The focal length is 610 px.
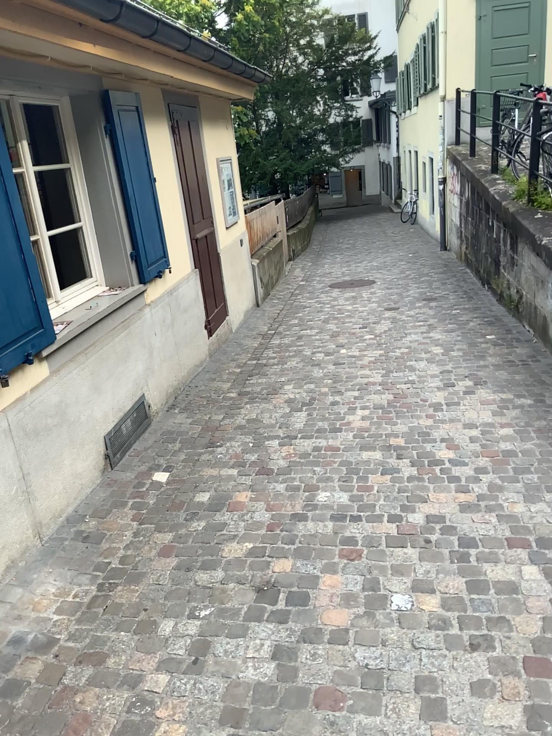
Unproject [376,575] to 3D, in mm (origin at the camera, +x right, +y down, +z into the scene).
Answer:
(410, 866, 2461)

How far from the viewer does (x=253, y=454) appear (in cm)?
373

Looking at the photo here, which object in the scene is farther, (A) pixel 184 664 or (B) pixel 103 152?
(B) pixel 103 152

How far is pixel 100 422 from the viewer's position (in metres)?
3.56

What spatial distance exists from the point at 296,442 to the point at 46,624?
185 centimetres

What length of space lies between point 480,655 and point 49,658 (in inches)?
59.1

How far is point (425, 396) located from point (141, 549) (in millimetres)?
2339

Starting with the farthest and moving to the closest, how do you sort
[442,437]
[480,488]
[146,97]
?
[146,97] > [442,437] > [480,488]

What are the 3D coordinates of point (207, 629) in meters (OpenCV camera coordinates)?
(-0.25, 1.00, 2.26)

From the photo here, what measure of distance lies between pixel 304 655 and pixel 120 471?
1886 millimetres

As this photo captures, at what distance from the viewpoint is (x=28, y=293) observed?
2.86 meters

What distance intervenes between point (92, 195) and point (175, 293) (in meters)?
1.20

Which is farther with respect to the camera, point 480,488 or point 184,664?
point 480,488

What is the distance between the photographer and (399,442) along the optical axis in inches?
144

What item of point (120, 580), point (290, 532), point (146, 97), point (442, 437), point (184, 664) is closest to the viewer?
point (184, 664)

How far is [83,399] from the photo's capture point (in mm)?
3365

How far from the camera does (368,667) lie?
2.00 metres

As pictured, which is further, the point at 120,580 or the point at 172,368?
the point at 172,368

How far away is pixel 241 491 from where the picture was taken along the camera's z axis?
10.8ft

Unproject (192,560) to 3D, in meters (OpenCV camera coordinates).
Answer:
(-0.36, 0.89, 2.70)

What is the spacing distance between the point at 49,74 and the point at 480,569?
3.49 metres

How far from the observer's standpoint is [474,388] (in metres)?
4.37

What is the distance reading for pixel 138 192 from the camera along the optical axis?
174 inches
